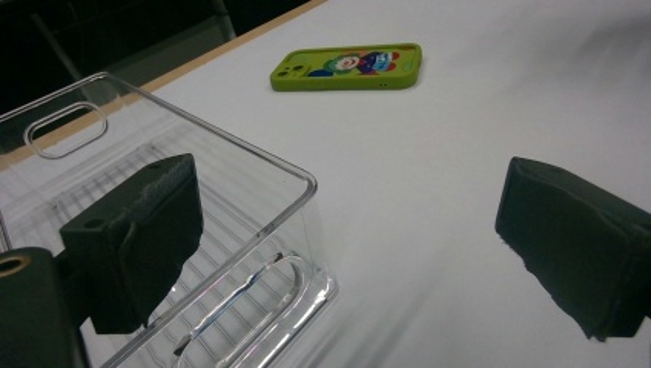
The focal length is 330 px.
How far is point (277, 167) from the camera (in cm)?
14.0
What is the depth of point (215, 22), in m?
1.730
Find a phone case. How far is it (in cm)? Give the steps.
Pixel: (378, 66)
Edges: (276, 68), (419, 65)
Size in pixels = sqrt((419 - 276)^2 + (68 - 65)^2) = 143 px
Actual size: about 15.2 cm
Depth = focal length * actual size / size in pixels = 330 * 15.2 / 143 = 35.1 cm
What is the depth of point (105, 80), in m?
0.267
